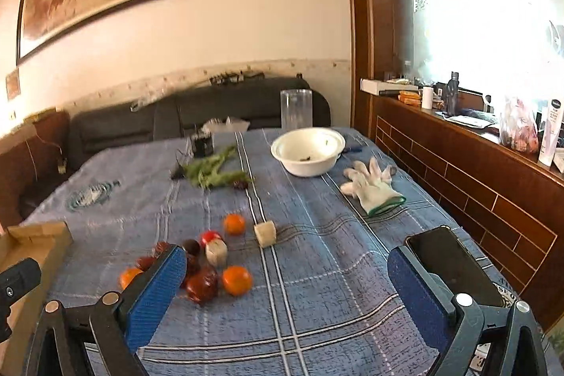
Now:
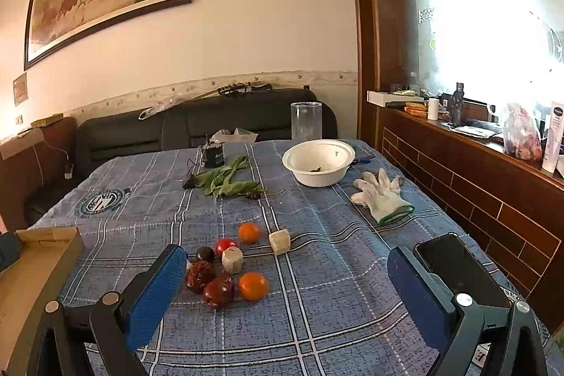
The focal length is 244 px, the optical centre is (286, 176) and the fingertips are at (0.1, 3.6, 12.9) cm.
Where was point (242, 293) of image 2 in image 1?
[225, 288]
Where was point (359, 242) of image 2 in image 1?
[347, 234]
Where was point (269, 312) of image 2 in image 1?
[253, 307]
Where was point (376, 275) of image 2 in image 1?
[364, 270]
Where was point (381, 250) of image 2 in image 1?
[370, 243]
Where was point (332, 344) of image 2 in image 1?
[317, 341]
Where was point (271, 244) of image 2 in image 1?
[257, 237]
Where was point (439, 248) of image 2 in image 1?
[430, 241]
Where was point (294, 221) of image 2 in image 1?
[281, 212]
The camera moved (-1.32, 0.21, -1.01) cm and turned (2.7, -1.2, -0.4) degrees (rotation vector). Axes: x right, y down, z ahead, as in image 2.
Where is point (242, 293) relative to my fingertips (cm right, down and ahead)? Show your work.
Match in image 1: (225, 288)
Lens distortion: too large to triangulate
Estimated depth ≈ 24.1 cm
Right of the camera ≈ -4.8 cm
Down from the camera ≈ 12.8 cm
Offset = (right, down, depth) − fingertips = (-4.8, 12.8, 24.1) − (0.1, 3.6, 12.9) = (-4.9, 9.2, 11.2) cm
Is that point where the fingertips would close? no
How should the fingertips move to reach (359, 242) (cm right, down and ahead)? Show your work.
Match in image 1: (347, 234)
Lens distortion: small
With the camera's turn undone = (347, 234) rotated by (-2.7, 1.2, 0.4) degrees = (353, 247)
Shift in x = 353 − 359 = -6 px, too small to triangulate
Estimated depth ≈ 31.6 cm
Right of the camera ≈ 10.0 cm
Down from the camera ≈ 9.0 cm
Offset = (right, down, depth) − fingertips = (10.0, 9.0, 31.6) − (0.1, 3.6, 12.9) = (9.9, 5.4, 18.7) cm
Is that point where the fingertips would close? no
